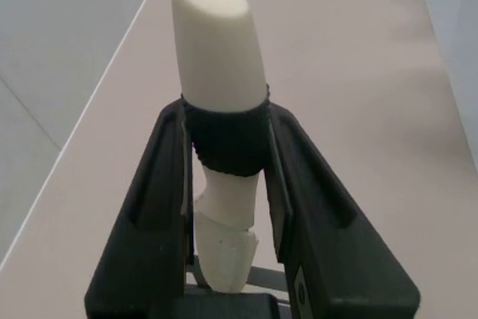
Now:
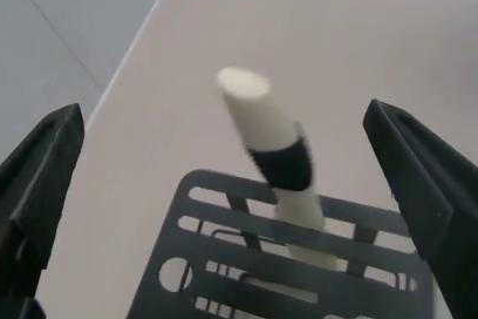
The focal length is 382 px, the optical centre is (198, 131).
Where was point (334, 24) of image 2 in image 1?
[274, 85]
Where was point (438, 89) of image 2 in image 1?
[365, 149]
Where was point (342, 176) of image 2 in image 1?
hidden
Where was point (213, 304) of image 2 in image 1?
out of view
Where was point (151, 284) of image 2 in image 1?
out of view
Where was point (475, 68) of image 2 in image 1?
[393, 131]
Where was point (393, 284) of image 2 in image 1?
out of view
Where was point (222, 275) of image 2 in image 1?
out of view
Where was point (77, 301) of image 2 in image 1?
out of view
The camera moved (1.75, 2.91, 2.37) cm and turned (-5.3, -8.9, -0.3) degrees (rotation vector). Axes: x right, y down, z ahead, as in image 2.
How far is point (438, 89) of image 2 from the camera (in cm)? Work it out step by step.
Same point in image 1: (365, 149)
Lens distortion: small
Without the rotation = (365, 149) rotated by (5.3, 8.9, 0.3) degrees = (441, 115)
Disparity in y = 115 - 89 = 26 px
Pixels from centre = 115 - 131 = -16 px
Depth = (focal length × move down - pixels from centre × move ahead) / disparity = (382 × 2.91 - (-16) × 2.37) / 26 = (1111.62 - (-37.92)) / 26 = 1149.54 / 26 = 44.2 cm
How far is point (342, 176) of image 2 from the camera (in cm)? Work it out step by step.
Same point in image 1: hidden, so can't triangulate
Depth ≈ 41.5 cm
